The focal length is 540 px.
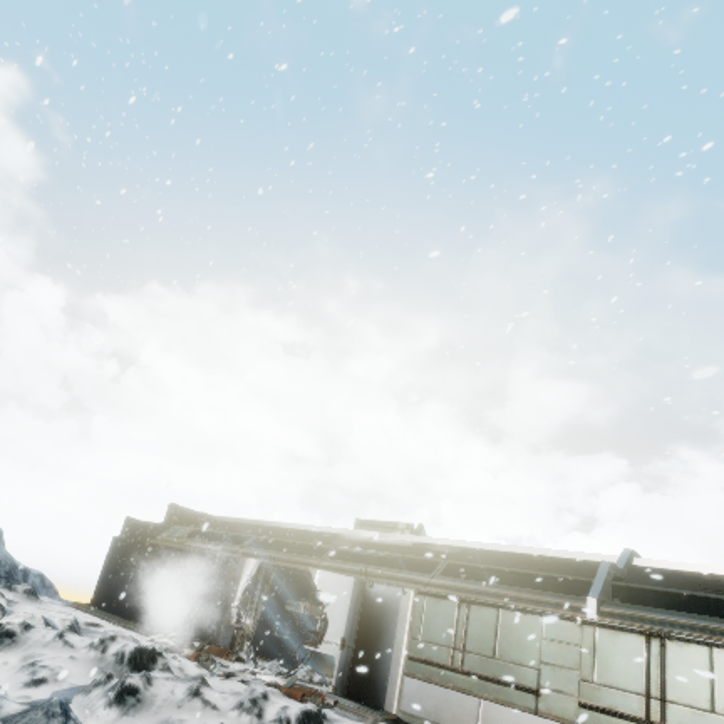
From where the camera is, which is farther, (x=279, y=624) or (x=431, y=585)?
(x=279, y=624)

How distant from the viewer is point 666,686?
29.3 ft

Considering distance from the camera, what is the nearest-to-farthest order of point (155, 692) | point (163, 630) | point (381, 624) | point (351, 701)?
point (155, 692)
point (351, 701)
point (381, 624)
point (163, 630)

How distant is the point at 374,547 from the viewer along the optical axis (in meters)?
16.2

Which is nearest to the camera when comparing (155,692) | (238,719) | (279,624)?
(238,719)

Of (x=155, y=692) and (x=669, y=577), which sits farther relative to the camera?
(x=669, y=577)

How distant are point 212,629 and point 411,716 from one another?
7.42 metres

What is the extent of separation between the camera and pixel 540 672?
10014 millimetres

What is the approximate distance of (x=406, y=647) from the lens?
1182 cm

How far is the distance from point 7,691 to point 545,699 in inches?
415

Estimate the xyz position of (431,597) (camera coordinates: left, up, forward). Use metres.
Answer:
(-1.54, -5.50, 11.93)

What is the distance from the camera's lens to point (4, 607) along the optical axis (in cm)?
1477

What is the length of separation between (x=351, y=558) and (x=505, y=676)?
34.2ft

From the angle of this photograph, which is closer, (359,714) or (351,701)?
(359,714)

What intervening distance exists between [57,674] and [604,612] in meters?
11.3

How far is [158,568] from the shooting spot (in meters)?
18.0

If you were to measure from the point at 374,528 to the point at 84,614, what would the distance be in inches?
438

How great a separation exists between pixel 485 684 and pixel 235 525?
1277 cm

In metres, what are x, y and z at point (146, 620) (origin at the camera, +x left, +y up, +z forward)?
(7.45, -9.06, 17.08)

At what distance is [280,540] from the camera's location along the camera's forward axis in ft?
55.2

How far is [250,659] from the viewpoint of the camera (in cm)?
1384

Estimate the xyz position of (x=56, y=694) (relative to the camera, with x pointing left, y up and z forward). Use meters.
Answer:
(6.21, -6.82, 9.74)

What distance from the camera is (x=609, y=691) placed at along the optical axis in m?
9.31
